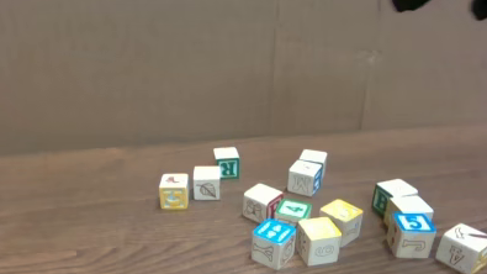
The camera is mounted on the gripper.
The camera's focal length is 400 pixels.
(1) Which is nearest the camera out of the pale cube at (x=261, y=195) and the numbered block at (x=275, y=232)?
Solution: The numbered block is nearer.
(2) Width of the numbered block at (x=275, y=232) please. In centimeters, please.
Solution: 4.0 centimeters
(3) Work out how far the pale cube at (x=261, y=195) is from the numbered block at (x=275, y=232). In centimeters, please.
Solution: Approximately 6.9 centimeters.
